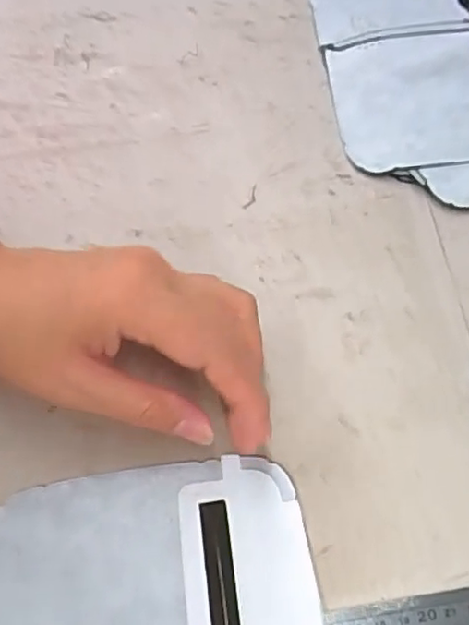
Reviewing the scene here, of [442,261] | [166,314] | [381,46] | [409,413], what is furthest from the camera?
[381,46]

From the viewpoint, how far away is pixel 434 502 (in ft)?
0.863

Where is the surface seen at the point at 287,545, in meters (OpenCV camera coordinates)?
(0.023, 0.100, 0.258)

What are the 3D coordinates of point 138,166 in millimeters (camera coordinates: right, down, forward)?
(-51, -78, 356)

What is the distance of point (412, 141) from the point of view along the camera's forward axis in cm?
34.4

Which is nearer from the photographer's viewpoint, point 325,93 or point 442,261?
point 442,261

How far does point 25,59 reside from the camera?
1.284ft

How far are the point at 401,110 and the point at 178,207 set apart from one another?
0.438 ft

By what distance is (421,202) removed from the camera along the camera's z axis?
0.334 metres

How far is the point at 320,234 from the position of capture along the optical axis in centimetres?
33.2

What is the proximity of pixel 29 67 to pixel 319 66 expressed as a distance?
0.169 meters

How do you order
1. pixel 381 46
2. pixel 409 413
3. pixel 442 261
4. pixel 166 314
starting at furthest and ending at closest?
pixel 381 46
pixel 442 261
pixel 409 413
pixel 166 314

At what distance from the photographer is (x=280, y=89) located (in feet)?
1.246

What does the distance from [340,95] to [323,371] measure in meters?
0.170

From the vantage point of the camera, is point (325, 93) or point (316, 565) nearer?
point (316, 565)

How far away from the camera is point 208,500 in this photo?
26.7 centimetres

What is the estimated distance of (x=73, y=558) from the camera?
25.8cm

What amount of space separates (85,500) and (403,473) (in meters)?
0.140

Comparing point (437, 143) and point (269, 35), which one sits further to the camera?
point (269, 35)

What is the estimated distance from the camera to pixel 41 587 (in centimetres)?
25.3

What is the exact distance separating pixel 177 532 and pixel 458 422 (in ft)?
0.446

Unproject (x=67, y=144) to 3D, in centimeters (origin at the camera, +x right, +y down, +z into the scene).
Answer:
(-8.9, -9.0, 36.1)

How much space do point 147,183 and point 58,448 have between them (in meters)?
0.151
